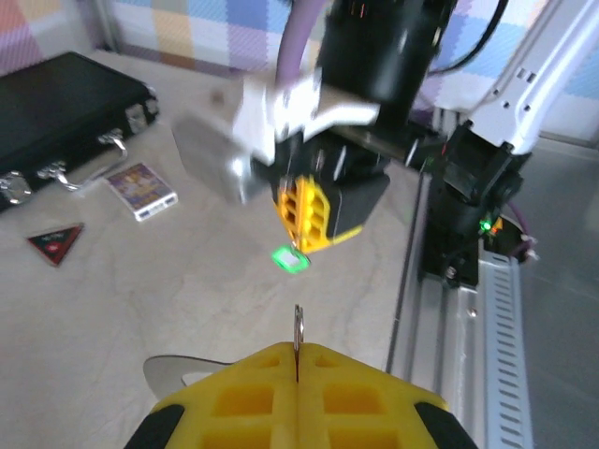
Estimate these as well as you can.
depth of the spot at pixel (278, 133) (cm) ... 12
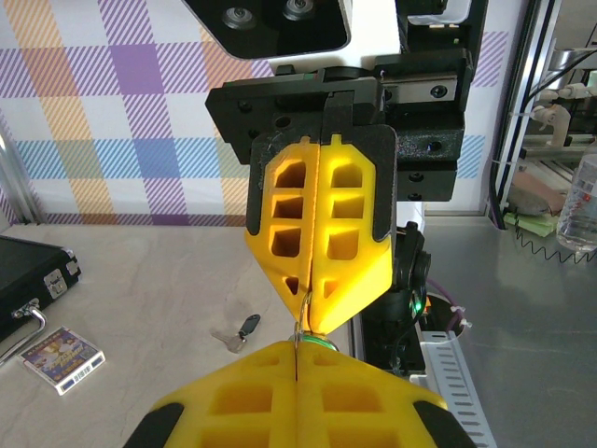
depth of the spot at pixel (74, 172) (cm) ... 81
